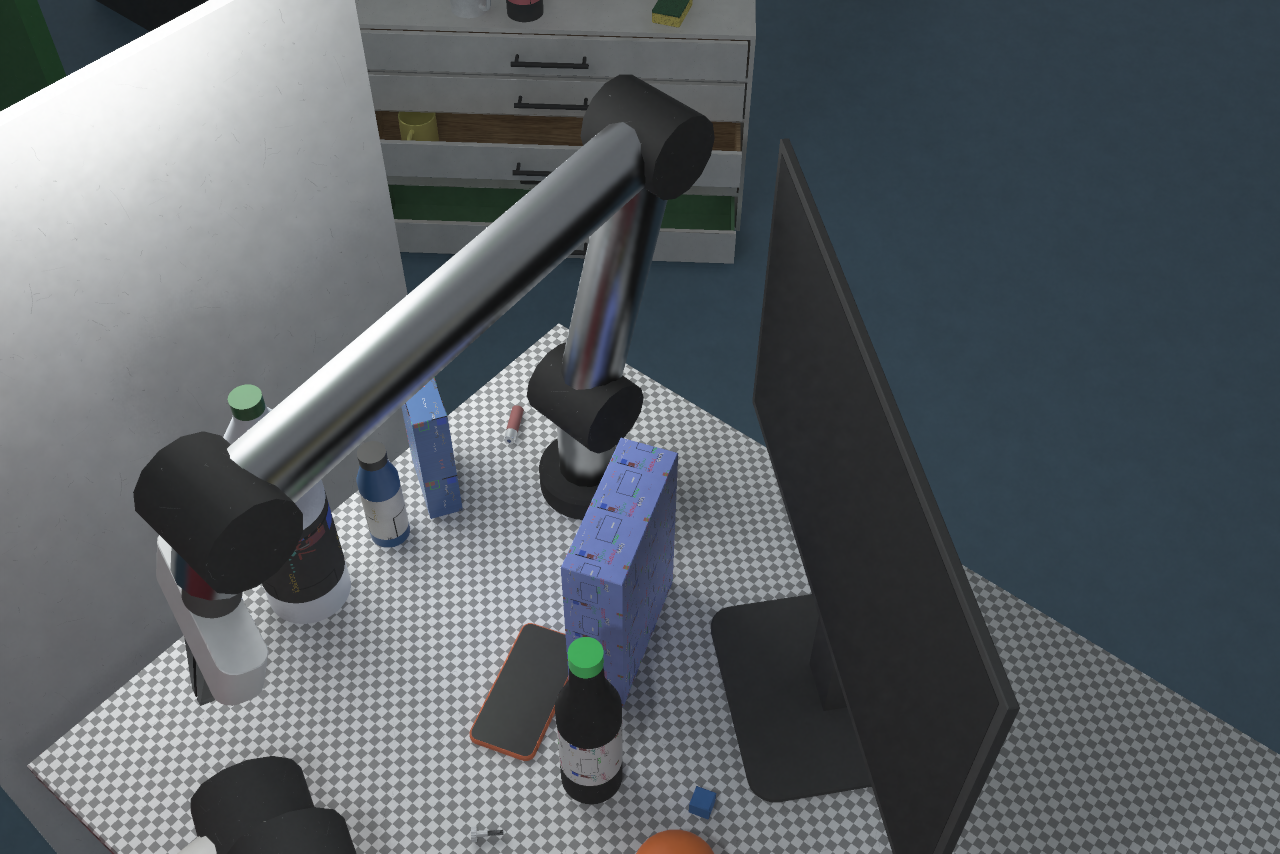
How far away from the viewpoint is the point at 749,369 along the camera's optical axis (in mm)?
2777

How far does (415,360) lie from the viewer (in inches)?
40.70

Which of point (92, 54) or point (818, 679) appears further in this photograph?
point (92, 54)

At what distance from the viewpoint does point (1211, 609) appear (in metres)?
2.394

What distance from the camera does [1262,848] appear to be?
122.7cm

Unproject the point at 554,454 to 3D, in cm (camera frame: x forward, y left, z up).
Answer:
(148.6, 9.7, -3.1)

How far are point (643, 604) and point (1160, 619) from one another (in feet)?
4.797

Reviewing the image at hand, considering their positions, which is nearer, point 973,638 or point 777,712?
point 973,638

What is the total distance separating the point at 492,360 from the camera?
109.84 inches

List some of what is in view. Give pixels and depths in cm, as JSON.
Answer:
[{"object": "bottle", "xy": [381, 496], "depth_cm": 137.5}, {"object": "bolt", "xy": [484, 833], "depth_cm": 122.2}]

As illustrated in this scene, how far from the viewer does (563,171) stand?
114.2 cm

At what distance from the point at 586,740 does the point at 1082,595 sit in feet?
5.015

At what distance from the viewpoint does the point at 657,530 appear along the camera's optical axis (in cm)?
124.7

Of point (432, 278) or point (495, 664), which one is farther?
point (495, 664)

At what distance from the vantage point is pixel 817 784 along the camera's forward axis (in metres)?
1.255

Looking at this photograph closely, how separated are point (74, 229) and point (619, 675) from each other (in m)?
0.748

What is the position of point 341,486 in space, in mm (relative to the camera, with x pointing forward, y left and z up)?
(2025, 462, -92)

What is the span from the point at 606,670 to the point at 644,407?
404 millimetres
